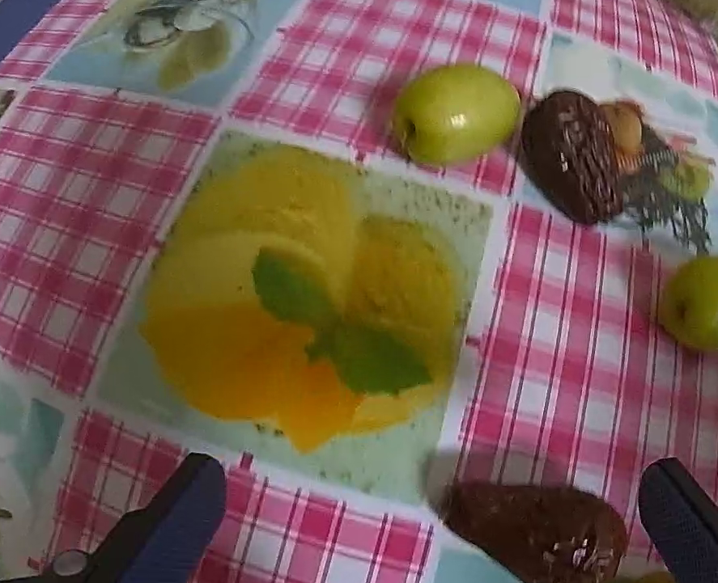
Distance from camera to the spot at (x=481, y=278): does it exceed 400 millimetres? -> Nope
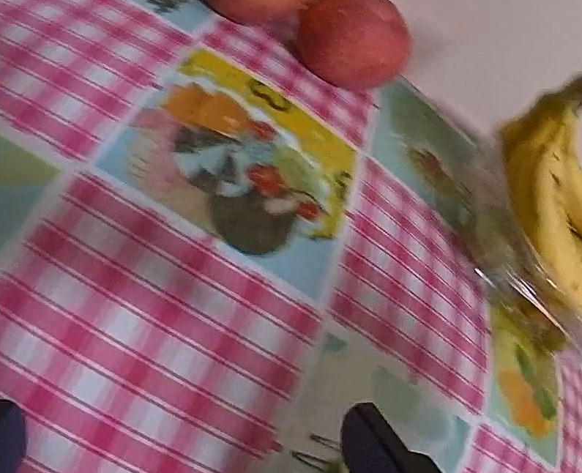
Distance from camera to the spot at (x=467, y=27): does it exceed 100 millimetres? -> Yep
